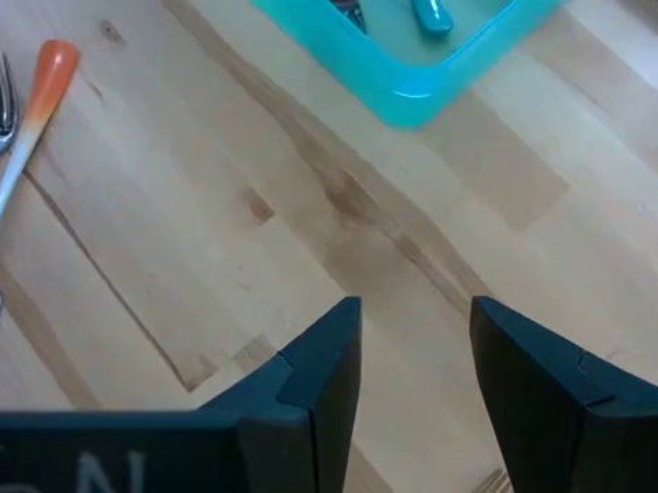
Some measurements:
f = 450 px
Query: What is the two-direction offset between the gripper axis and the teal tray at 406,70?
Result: 0.1 centimetres left, 5.8 centimetres up
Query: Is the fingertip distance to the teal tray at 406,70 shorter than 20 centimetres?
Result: yes
